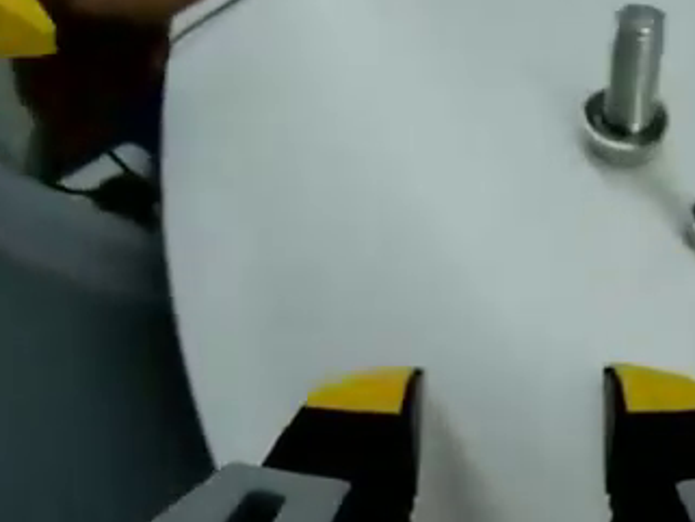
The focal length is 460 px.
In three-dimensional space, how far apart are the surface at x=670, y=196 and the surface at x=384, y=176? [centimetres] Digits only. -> 12.4
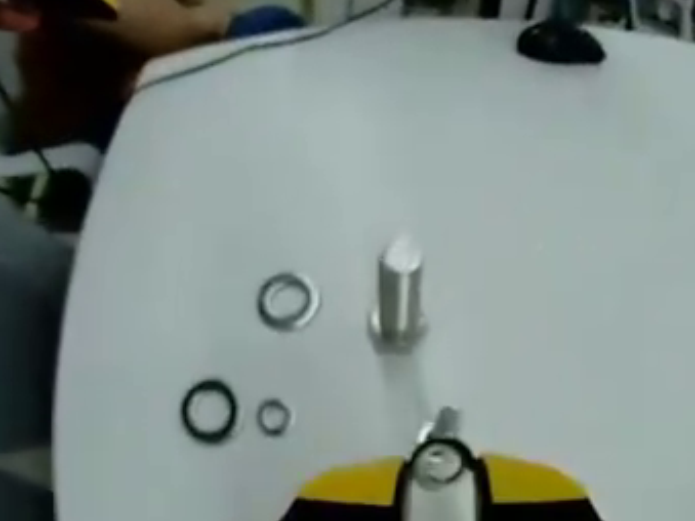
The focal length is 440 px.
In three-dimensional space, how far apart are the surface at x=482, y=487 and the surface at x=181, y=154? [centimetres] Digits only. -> 33.2
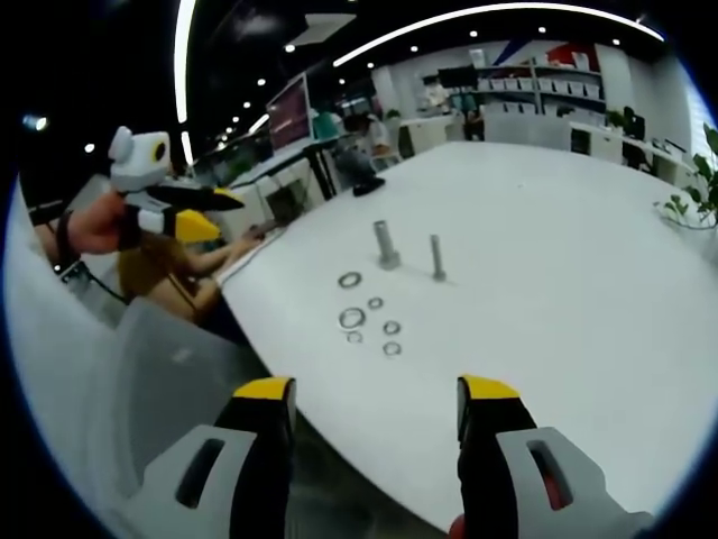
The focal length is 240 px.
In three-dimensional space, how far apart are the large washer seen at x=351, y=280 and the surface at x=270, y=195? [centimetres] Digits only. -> 211.2
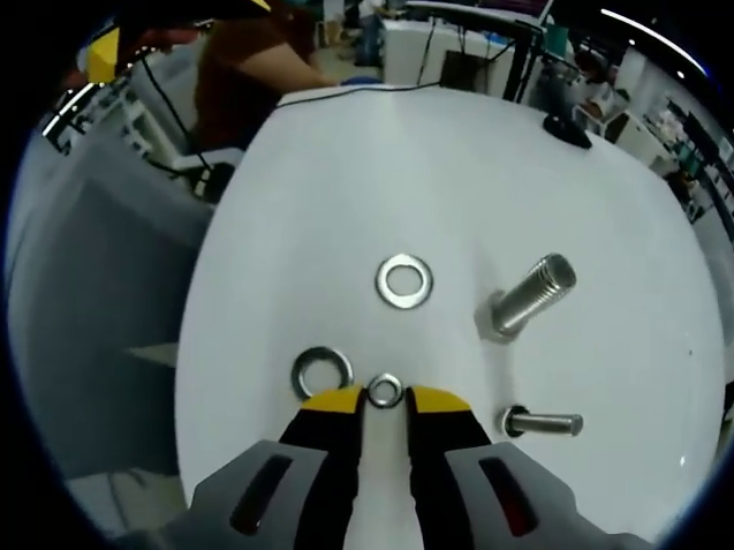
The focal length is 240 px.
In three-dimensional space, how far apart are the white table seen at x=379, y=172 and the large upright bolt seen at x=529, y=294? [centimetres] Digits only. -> 15.9
